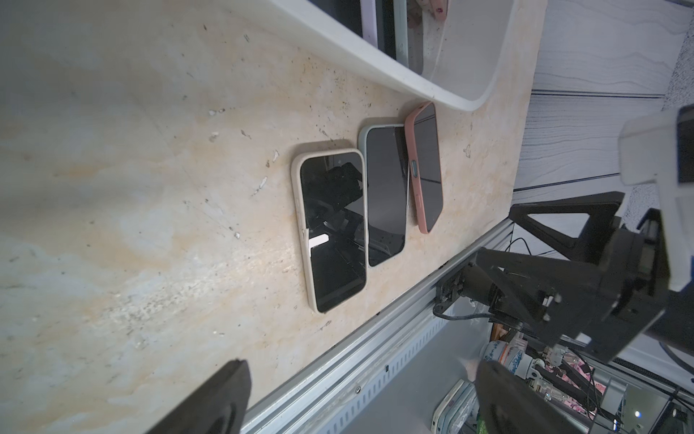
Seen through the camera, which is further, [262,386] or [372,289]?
[372,289]

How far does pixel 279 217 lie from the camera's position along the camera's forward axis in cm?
20.2

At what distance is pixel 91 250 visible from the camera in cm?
13.2

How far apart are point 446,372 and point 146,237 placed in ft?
2.04

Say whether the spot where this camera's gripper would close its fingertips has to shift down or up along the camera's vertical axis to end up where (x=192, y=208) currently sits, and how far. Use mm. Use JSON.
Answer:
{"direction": "up", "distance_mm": 63}

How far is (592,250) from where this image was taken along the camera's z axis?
210mm

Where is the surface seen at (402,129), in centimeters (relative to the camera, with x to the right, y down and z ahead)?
(5.3, -10.3, 26.9)

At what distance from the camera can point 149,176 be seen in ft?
0.46

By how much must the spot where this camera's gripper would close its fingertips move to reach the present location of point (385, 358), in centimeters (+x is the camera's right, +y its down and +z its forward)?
(4.6, 13.0, 26.6)

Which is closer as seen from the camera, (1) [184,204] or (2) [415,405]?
(1) [184,204]

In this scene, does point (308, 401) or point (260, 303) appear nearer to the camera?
point (260, 303)

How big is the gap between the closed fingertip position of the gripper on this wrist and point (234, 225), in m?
0.13

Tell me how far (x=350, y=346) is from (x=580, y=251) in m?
0.25

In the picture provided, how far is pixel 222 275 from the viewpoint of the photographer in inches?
7.16

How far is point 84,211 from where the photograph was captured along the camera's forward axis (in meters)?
0.13

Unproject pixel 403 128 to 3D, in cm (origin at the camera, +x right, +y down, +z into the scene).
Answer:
(5.5, -10.4, 27.1)

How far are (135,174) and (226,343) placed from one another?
5.15 inches

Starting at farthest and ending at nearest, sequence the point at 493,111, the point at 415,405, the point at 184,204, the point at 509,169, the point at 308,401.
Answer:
the point at 509,169 > the point at 415,405 > the point at 493,111 > the point at 308,401 > the point at 184,204

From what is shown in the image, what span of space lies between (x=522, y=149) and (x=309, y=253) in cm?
64.1

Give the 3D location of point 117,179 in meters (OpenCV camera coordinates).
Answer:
(-0.130, -0.025, 0.133)

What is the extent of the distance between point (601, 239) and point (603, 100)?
1.635 ft

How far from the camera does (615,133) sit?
0.50 m

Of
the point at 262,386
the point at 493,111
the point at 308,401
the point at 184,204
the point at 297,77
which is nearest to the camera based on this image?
the point at 184,204

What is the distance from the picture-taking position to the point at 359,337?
31.5 cm

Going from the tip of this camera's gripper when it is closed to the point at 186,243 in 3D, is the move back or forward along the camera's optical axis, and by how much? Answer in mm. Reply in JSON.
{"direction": "forward", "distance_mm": 66}

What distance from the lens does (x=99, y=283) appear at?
137 mm

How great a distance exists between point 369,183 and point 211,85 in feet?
0.50
